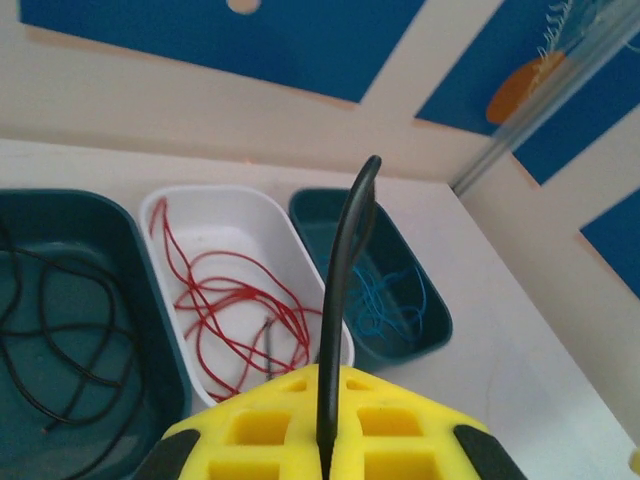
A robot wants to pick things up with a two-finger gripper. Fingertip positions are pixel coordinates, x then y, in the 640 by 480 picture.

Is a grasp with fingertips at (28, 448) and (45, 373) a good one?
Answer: No

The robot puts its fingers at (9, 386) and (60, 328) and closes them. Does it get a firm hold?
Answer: No

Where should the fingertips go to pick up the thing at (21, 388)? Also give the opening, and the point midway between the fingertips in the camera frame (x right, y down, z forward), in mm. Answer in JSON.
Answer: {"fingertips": [[24, 430], [57, 395]], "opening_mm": 28, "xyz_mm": [-202, 125, 282]}

